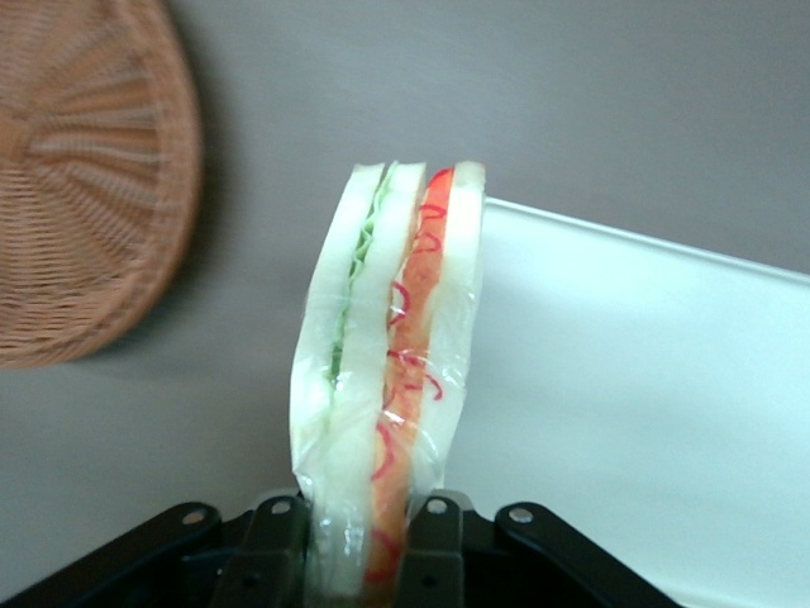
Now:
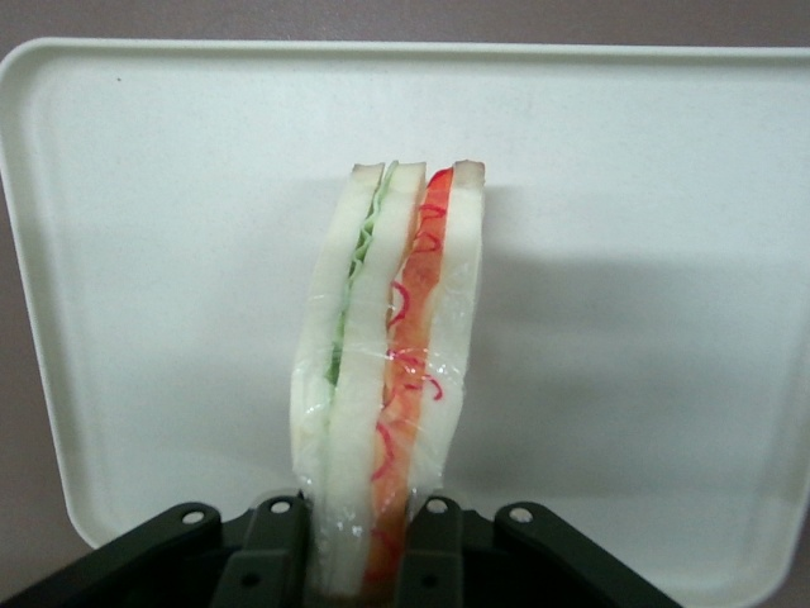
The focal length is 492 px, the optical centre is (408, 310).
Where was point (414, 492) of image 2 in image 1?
moved
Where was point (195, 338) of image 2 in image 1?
[499, 390]
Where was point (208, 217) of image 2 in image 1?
[539, 316]
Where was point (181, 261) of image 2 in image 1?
[510, 340]
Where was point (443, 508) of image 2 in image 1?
on the gripper
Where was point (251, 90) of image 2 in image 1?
[598, 248]
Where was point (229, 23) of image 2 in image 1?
[598, 206]
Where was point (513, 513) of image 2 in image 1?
on the gripper
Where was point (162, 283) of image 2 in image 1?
[491, 350]
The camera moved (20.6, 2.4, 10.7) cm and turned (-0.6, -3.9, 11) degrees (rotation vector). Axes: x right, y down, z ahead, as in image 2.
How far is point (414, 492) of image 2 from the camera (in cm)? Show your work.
Same point in image 1: it moved, so can't triangulate
Depth ≈ 12.0 cm
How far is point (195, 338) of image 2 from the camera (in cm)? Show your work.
Same point in image 1: (499, 390)
Lens distortion: small
With the camera's turn undone = (499, 390) rotated by (0.6, 3.9, -11) degrees = (547, 364)
Shift in x = 547 - 195 = 352 px
Pixels from centre = 547 - 408 = 139 px
Depth = (focal length · move right - pixels from centre · move ahead) / shift = (492 · 20.6 - 139 · 10.7) / 352 = (10135.2 - 1487.3) / 352 = 8647.9 / 352 = 24.6 cm
